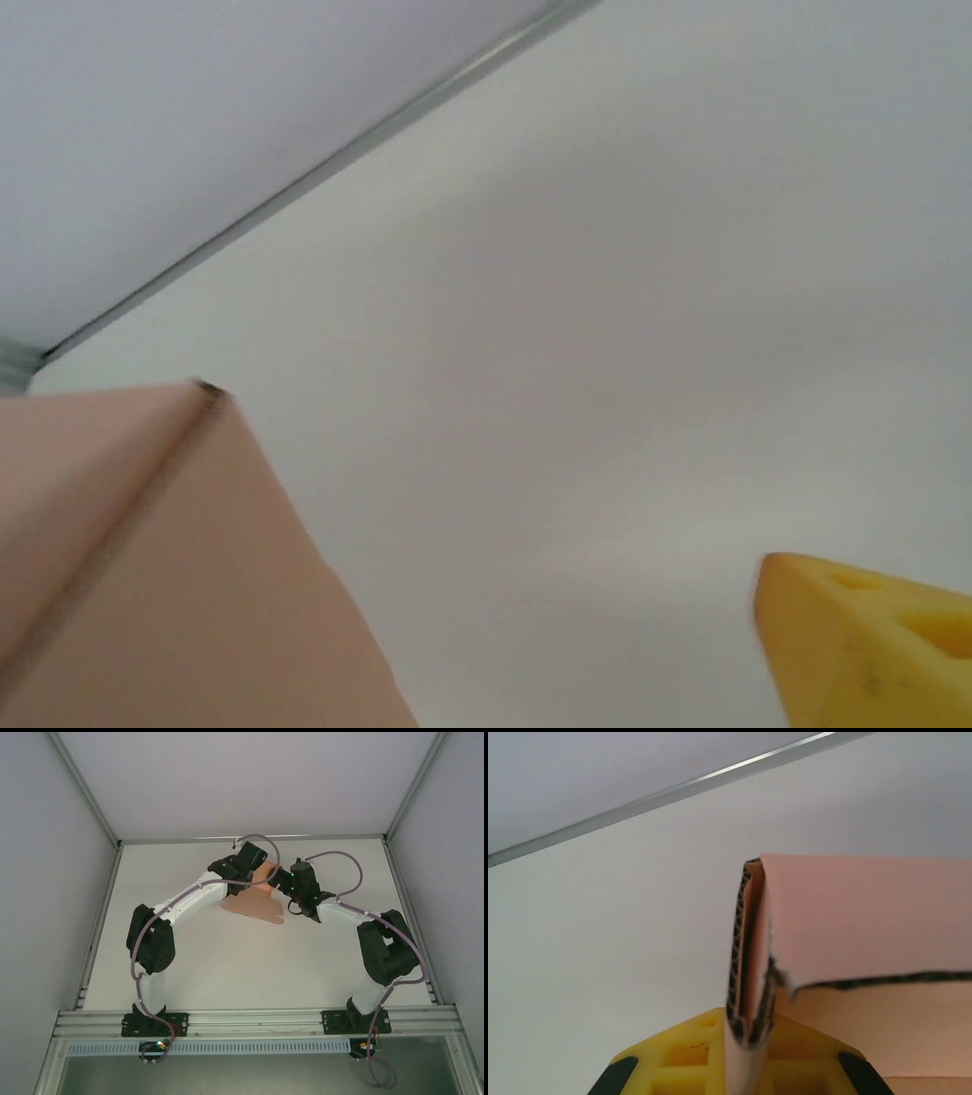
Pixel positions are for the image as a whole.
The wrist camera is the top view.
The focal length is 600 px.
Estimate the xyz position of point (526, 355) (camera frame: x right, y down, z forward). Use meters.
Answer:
(0.016, -0.003, 0.251)

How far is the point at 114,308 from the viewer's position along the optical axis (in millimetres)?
533

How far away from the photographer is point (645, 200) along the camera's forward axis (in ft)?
0.799

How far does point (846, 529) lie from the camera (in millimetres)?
166

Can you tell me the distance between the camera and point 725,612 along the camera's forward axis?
17.7cm

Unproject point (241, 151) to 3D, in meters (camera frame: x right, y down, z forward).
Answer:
(-0.171, -0.146, 0.405)

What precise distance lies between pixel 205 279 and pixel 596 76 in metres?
0.320

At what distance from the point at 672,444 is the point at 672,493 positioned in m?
0.017

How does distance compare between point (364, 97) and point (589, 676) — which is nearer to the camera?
point (589, 676)

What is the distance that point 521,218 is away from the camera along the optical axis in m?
0.280

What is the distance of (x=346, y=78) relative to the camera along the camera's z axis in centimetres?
36.7

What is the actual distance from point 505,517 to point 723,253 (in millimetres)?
129

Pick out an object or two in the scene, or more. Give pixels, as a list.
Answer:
- card [137,576]

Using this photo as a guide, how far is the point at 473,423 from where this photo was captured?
0.255 meters

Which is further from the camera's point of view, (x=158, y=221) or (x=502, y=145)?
(x=158, y=221)

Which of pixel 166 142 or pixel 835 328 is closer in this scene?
pixel 835 328

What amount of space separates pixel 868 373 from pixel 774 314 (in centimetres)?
3.4

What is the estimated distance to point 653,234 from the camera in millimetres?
236
